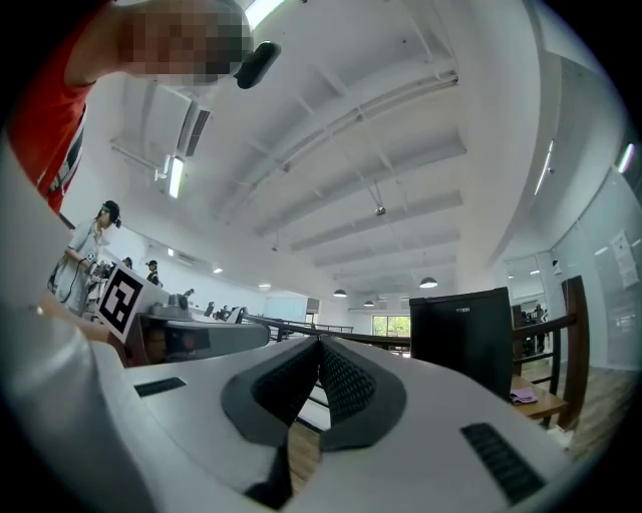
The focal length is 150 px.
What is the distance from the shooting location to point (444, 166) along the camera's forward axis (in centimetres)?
217.8

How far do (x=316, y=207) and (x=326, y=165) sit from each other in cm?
108.9

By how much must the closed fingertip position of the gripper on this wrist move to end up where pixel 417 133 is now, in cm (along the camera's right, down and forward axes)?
(155.6, -208.9, 166.0)

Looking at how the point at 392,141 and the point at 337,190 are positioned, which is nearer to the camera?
the point at 392,141

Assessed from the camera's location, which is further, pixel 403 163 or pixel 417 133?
pixel 403 163

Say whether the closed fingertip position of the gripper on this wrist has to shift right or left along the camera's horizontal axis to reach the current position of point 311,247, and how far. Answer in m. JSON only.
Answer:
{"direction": "left", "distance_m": 0.357}

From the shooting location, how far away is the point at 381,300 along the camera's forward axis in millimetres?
6770

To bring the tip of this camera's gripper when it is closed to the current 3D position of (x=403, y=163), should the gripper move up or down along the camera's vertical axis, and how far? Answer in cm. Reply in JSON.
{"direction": "up", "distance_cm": 181.1}

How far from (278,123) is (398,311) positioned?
7.518 meters

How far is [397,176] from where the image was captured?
242.0cm

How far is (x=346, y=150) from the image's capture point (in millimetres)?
2299

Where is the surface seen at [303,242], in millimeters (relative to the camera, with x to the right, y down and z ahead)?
(-654, -650, 5577)

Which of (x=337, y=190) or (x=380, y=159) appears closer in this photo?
(x=380, y=159)

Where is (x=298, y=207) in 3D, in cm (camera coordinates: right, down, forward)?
(-59.5, -138.4, 384.2)

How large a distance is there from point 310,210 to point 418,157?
2.592 m

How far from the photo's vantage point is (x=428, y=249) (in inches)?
179.30

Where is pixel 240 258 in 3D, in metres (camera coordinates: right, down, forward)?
(-3.066, -0.096, 5.374)

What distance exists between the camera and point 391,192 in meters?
3.074

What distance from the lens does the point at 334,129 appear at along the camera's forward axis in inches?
70.52

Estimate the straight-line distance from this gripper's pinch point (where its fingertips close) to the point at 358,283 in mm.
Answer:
7472

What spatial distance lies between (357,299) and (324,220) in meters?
4.567

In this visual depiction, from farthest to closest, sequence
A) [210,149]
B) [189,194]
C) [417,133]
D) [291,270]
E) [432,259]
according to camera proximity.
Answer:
[291,270]
[432,259]
[189,194]
[210,149]
[417,133]

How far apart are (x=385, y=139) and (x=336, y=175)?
1.153 m

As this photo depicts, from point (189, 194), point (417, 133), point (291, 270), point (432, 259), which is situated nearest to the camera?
point (417, 133)

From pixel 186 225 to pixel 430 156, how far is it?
7005 millimetres

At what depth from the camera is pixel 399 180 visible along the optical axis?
243.0 cm

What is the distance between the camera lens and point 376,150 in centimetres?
215.0
